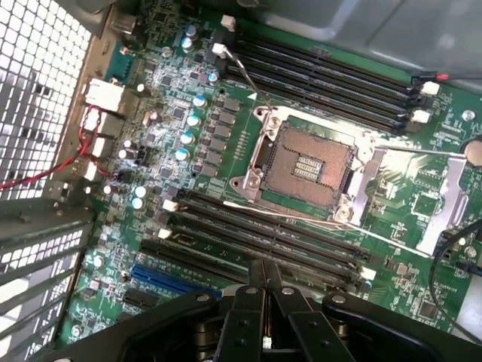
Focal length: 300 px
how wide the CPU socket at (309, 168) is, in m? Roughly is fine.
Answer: I'd estimate 0.06 m.
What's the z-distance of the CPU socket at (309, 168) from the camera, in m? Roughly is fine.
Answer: 0.22 m.
